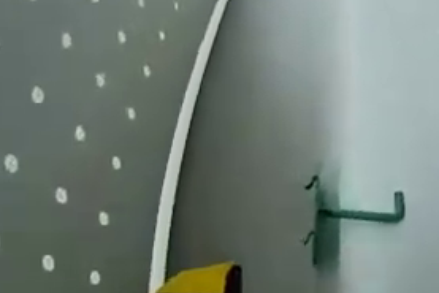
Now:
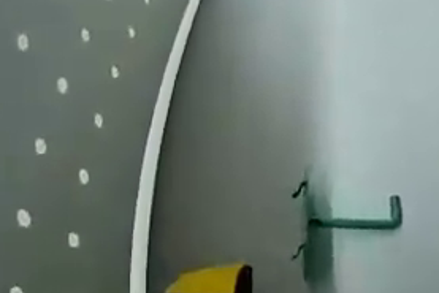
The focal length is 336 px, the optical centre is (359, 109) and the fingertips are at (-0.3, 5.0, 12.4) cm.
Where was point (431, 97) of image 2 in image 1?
out of view
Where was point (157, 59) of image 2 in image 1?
[184, 63]
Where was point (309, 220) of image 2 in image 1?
[319, 210]
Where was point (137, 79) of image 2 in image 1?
[166, 79]
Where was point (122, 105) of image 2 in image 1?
[153, 101]
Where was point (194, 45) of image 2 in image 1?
[218, 51]
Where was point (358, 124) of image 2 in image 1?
[369, 125]
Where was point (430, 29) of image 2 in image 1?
out of view
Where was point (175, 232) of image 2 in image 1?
[196, 222]
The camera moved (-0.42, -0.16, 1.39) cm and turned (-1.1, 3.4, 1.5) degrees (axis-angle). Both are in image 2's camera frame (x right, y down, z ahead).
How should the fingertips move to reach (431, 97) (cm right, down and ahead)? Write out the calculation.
In image 1: out of view, so can't triangulate
Depth by eye ≈ 17.2 cm
Right of the camera = (x - centre x) · depth / focal length = (431 - 359) · 17.2 / 336 = 3.7 cm
Down from the camera = (y - centre y) · depth / focal length = (97 - 109) · 17.2 / 336 = -0.6 cm
From the fingertips = (right, down, depth) - fingertips = (3.7, -0.6, 17.2) - (-0.3, 5.0, 12.4) = (4.0, -5.6, 4.8) cm
Between the fingers? no
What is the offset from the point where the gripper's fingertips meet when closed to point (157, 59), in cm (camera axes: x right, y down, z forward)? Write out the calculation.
In image 1: (184, 63)
Lens distortion: too large to triangulate
Depth by eye ≈ 16.6 cm
Right of the camera ≈ -11.5 cm
Down from the camera ≈ -2.9 cm
From the fingertips = (right, down, depth) - fingertips = (-11.5, -2.9, 16.6) - (-0.3, 5.0, 12.4) = (-11.2, -7.9, 4.2) cm
Between the fingers? no
